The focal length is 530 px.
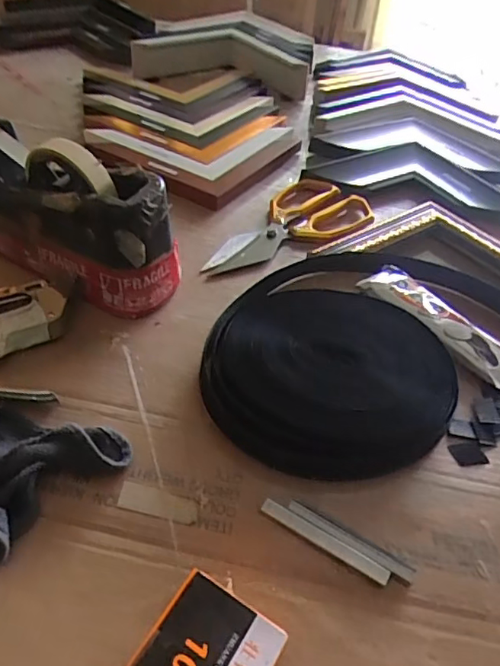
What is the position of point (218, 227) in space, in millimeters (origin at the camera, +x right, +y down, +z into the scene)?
(-36, -119, 600)

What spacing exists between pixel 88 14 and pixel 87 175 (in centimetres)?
82.4

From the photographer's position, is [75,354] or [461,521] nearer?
[461,521]

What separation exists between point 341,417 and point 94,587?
0.199 metres

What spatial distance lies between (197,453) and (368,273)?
0.274 m

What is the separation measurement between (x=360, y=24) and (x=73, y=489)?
2052 millimetres

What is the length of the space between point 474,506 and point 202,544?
0.192m

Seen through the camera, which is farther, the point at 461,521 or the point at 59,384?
the point at 59,384

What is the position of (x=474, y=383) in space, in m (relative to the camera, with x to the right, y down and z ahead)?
(0.192, 0.043, 0.454)

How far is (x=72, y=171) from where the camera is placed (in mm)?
432

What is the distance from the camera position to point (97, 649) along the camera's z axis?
0.975 ft

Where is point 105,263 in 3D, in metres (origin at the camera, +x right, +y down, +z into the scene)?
(-0.122, -0.059, 0.448)

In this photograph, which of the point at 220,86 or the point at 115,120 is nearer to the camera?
the point at 115,120

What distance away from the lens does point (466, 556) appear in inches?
13.79

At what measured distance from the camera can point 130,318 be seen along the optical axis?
47.6 cm

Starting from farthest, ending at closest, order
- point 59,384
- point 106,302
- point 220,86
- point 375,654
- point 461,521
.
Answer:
point 220,86 → point 106,302 → point 59,384 → point 461,521 → point 375,654

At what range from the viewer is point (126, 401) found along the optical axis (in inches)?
16.16

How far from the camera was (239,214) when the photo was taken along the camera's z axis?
0.627 metres

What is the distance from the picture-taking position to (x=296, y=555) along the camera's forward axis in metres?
0.338

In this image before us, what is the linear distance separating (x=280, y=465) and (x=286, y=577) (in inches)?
2.91

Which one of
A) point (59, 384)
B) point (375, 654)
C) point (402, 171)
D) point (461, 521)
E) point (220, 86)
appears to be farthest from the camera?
point (220, 86)

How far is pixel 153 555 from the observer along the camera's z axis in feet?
1.097

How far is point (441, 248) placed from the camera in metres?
0.577
